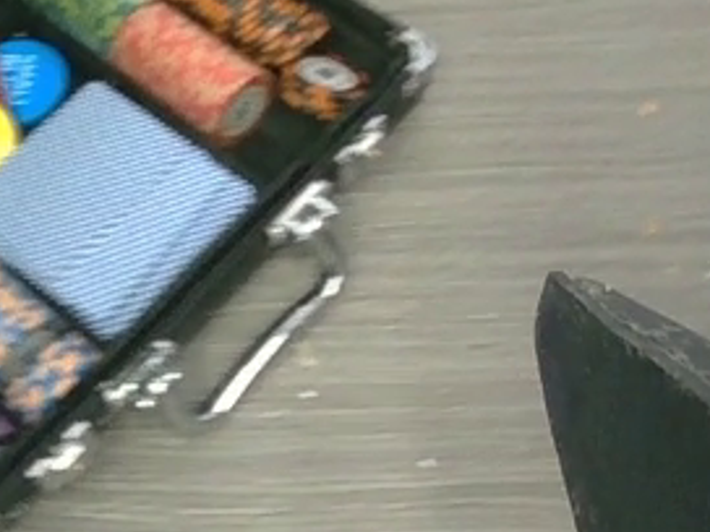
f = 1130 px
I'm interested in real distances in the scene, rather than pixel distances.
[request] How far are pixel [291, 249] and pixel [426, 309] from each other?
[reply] 0.064m
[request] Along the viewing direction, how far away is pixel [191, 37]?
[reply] 0.500m
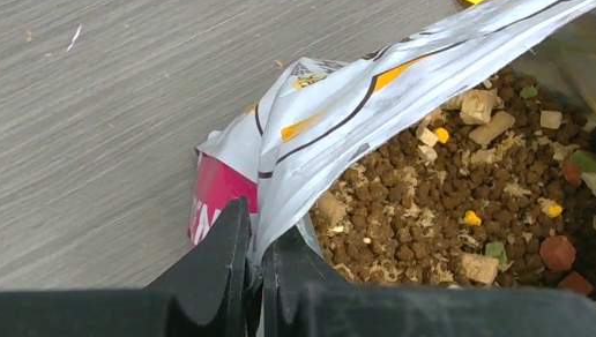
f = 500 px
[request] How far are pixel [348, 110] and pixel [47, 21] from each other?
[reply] 0.358m
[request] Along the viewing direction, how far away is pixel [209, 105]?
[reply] 0.398m
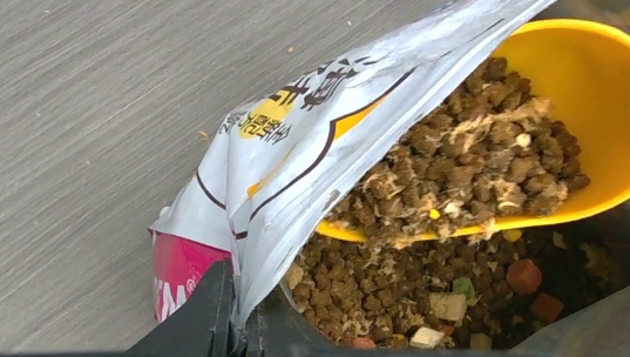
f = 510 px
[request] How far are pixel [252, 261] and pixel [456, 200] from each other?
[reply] 0.075m
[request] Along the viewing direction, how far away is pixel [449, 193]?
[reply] 0.160m
